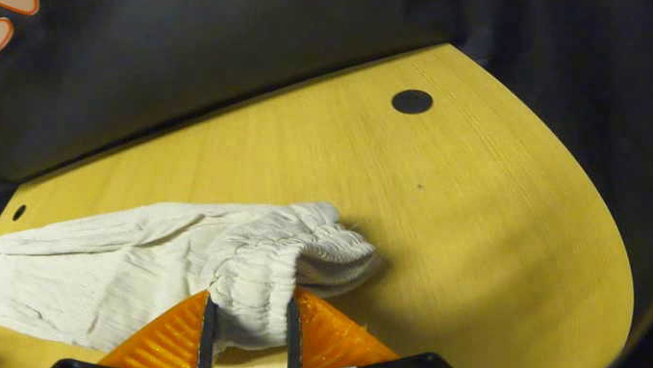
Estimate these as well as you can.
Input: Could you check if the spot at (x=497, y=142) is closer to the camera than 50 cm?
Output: Yes
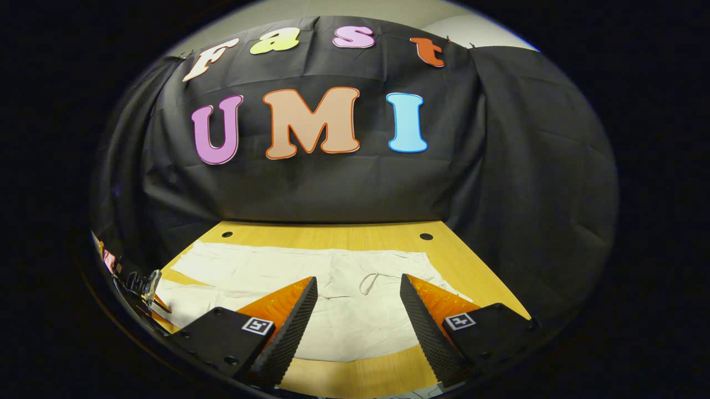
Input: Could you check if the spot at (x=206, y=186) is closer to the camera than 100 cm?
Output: Yes
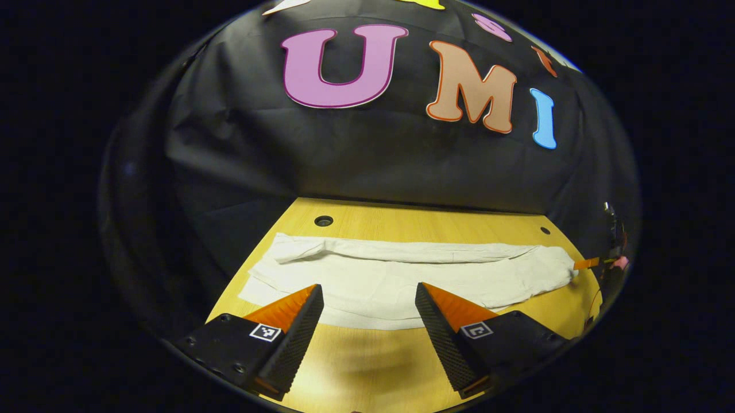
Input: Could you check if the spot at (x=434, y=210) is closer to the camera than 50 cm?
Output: No
